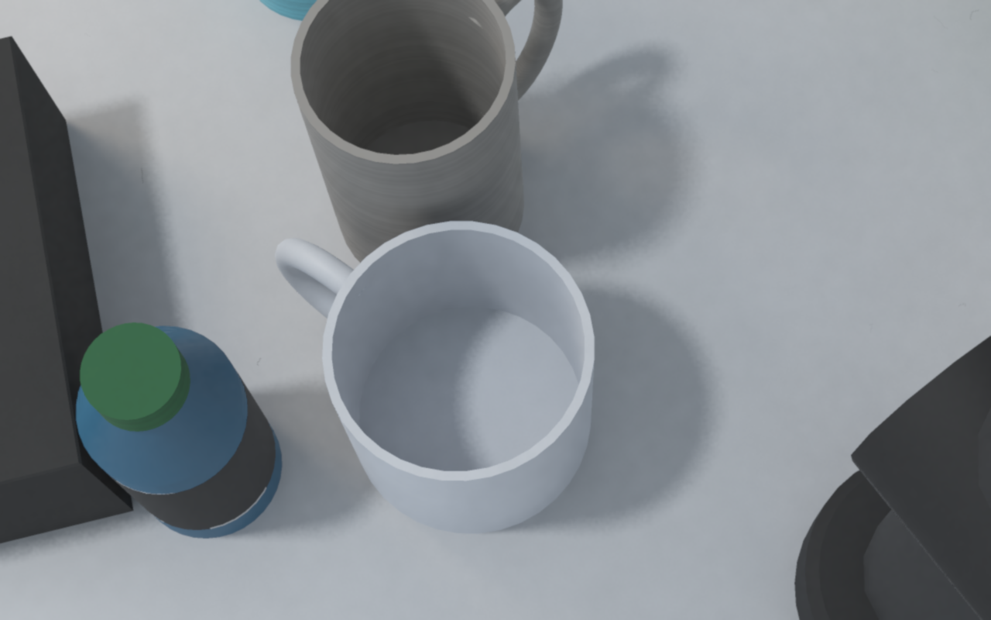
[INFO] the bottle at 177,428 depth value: 51 cm
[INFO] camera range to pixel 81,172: 65 cm
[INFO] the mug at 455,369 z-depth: 61 cm
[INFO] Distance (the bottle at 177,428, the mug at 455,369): 13 cm
